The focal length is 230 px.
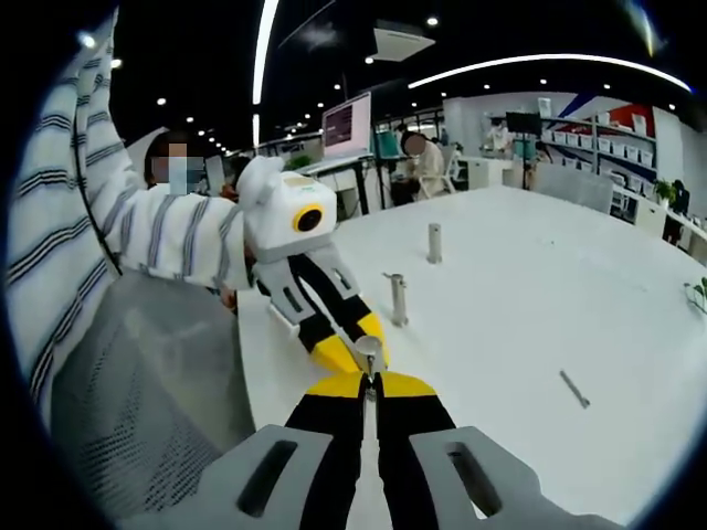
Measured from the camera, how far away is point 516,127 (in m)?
2.67

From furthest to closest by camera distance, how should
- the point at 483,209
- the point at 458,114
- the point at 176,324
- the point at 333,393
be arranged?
the point at 458,114, the point at 483,209, the point at 176,324, the point at 333,393

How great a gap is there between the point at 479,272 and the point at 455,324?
0.13m

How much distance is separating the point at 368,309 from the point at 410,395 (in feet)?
0.40

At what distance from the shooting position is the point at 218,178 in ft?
13.16

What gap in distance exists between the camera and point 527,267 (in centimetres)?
32.5

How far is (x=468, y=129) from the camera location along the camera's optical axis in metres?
4.47

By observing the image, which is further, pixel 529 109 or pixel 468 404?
pixel 529 109

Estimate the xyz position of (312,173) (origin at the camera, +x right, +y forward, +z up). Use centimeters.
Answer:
(-15.8, 64.0, 28.3)

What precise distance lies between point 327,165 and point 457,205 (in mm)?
430

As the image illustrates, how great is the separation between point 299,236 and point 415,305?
0.578ft

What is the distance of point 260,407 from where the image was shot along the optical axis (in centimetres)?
17.8

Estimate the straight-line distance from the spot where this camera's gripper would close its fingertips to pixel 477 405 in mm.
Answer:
109

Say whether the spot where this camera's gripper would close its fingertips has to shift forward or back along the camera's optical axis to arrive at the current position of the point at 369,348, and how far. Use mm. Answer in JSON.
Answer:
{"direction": "forward", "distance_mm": 30}

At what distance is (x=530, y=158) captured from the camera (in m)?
2.84

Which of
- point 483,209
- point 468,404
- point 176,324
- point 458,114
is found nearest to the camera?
point 468,404

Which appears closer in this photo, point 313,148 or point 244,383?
point 244,383

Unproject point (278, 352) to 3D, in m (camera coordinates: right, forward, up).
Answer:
(-0.100, 0.245, -0.096)

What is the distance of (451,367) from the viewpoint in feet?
0.65

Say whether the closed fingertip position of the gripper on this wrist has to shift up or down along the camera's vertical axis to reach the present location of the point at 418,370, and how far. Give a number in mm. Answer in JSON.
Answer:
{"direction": "down", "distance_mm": 34}

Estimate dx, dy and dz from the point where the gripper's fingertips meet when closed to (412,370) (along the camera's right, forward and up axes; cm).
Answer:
(4.0, 7.9, -3.4)

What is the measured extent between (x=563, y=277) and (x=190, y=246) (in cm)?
52.3

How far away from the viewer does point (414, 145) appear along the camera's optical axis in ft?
6.64

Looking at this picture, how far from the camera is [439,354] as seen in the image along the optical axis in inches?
8.48

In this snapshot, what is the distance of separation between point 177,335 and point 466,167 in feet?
12.89

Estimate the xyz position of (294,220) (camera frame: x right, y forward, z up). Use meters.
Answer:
(-0.054, 0.168, 0.037)

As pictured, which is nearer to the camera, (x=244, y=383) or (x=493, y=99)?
(x=244, y=383)
